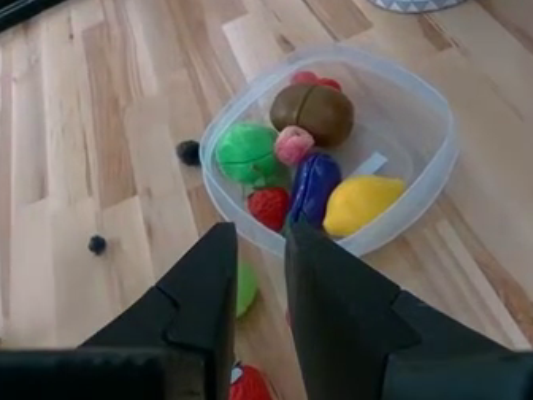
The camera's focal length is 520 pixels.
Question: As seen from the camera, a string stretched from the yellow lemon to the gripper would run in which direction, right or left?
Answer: Left

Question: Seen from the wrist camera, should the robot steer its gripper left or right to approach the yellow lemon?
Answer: Right

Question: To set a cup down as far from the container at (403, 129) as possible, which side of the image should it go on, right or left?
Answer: Left

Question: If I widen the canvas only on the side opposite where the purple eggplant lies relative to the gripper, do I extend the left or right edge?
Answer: Left

